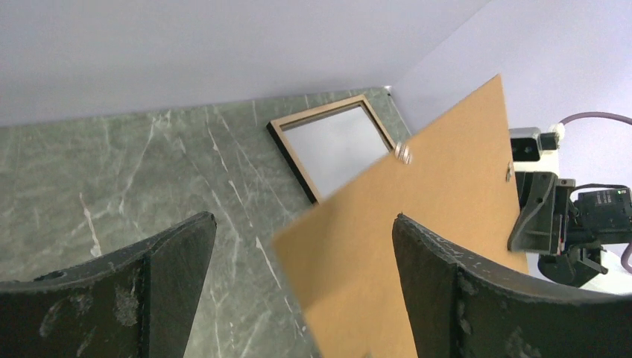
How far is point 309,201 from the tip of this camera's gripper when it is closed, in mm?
516

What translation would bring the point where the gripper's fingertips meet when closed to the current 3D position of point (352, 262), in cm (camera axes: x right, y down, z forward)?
(2.8, 3.1, 4.0)

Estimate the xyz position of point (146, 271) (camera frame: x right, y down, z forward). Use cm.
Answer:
(-4.7, 2.5, 8.9)

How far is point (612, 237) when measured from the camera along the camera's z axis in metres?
0.417

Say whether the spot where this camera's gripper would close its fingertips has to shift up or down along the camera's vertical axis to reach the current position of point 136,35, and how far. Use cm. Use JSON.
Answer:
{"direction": "up", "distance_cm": 20.5}

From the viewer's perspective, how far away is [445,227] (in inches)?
10.36

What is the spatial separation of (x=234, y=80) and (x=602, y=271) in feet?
2.160

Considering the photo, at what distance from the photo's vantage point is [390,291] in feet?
0.689

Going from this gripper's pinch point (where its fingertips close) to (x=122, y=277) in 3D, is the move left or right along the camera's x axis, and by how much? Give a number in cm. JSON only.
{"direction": "left", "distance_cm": 4.1}

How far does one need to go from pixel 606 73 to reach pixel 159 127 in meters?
0.896

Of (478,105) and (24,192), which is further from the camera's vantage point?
(24,192)

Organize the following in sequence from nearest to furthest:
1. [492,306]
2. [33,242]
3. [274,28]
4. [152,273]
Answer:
[492,306] < [152,273] < [33,242] < [274,28]

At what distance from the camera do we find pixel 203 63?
519 millimetres

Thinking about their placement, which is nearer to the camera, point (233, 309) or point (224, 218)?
point (233, 309)

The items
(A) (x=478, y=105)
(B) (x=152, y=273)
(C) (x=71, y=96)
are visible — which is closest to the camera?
(B) (x=152, y=273)

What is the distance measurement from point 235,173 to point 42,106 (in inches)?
11.55

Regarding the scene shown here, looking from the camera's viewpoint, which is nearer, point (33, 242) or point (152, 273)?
point (152, 273)

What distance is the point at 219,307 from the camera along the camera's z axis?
0.490 m

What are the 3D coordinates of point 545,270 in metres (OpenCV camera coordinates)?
(0.341, 0.132, 0.469)

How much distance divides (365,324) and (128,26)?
1.413 feet

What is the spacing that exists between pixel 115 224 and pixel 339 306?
40.8 cm

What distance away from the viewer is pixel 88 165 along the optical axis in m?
0.470

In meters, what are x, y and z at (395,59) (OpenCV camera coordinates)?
(0.215, -0.327, 0.861)

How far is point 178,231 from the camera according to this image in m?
0.113

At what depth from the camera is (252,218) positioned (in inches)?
22.85

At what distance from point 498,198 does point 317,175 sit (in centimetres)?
41.5

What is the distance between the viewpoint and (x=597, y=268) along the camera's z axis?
0.444 metres
